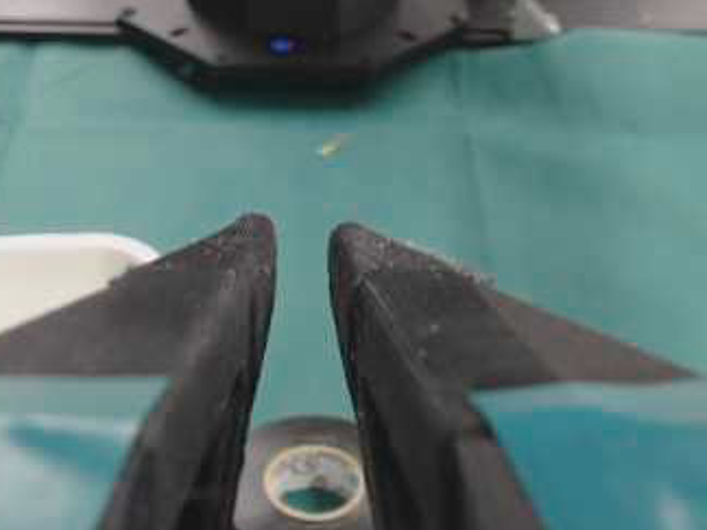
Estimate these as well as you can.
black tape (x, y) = (x=308, y=498)
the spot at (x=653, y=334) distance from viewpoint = 608 millimeters
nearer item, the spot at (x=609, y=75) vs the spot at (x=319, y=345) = The spot at (x=319, y=345)
